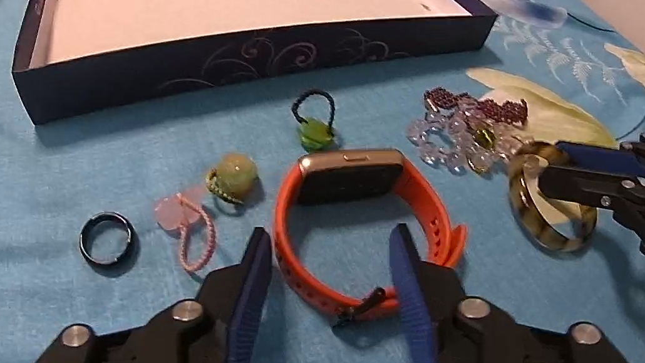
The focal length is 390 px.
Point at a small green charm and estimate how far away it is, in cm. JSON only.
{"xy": [232, 179], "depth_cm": 14.2}
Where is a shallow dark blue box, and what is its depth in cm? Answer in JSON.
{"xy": [128, 12], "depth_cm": 21.6}
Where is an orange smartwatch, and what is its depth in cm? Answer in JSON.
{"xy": [330, 177], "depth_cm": 14.3}
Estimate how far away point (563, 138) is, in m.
0.222
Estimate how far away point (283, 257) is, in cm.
12.7
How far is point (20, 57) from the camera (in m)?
0.134
